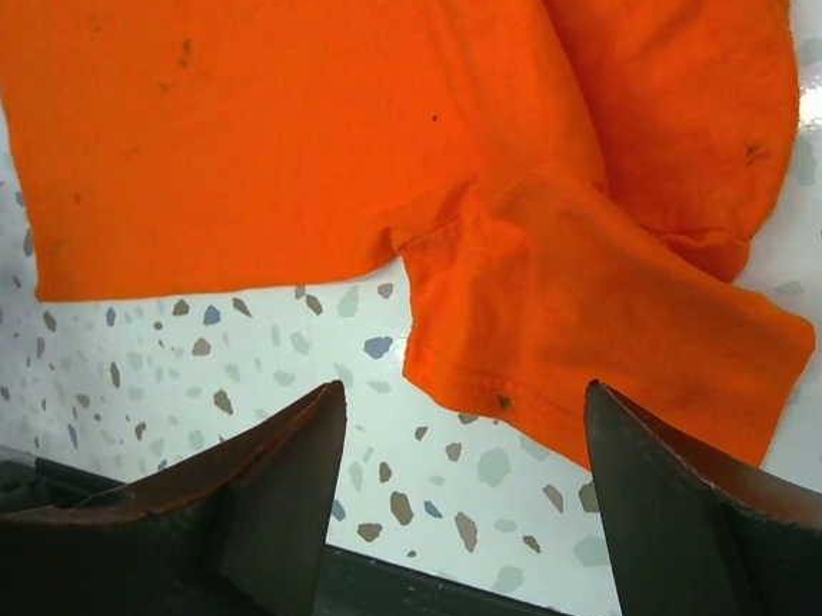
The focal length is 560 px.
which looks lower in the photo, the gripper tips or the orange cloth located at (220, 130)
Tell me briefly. The gripper tips are lower in the photo.
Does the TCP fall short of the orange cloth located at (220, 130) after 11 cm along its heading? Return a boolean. true
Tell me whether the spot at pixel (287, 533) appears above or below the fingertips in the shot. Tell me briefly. The spot at pixel (287, 533) appears below the fingertips in the shot.
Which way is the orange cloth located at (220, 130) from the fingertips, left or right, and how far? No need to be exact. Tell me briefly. From here, 14 cm to the left.
